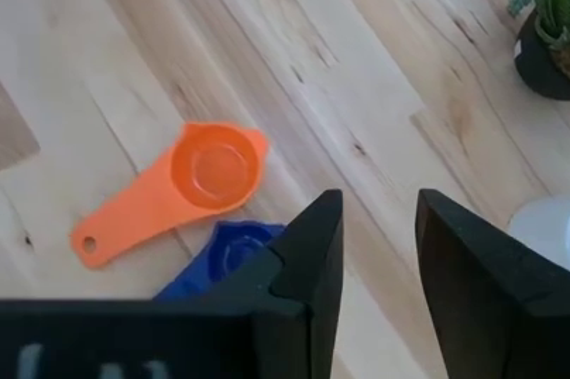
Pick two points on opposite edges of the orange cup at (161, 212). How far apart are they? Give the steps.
True span ≈ 11.9 cm
Edges: (112, 258), (251, 130)
Apparent span = √((251 − 112)² + (258 − 130)²) = 189 px
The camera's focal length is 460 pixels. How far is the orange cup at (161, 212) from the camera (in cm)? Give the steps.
Distance from the camera = focal length × true span ÷ apparent span = 460 × 11.9 ÷ 189 = 29.0 cm
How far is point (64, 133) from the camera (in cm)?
30.8
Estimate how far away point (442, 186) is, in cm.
37.4
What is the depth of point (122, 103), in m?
0.32
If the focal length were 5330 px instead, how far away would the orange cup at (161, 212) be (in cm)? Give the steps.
Distance from the camera = focal length × true span ÷ apparent span = 5330 × 11.9 ÷ 189 = 335.6 cm
